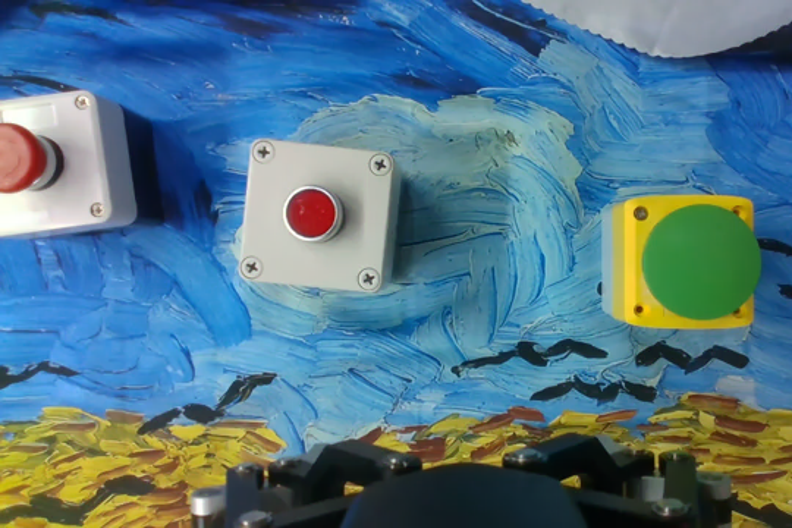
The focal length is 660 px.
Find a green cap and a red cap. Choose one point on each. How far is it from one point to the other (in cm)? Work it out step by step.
Green cap: at (697, 260), depth ≈ 34.2 cm
Red cap: at (319, 216), depth ≈ 32.9 cm
Difference across the image ≈ 19.3 cm
Depth difference = 34.2 - 32.9 = 1.3 cm
Distance = √(difference across the image² + depth difference²) = √(19.3² + 1.3²) = 19.3 cm
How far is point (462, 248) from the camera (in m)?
0.424
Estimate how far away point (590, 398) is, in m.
0.422
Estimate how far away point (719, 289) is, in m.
0.342
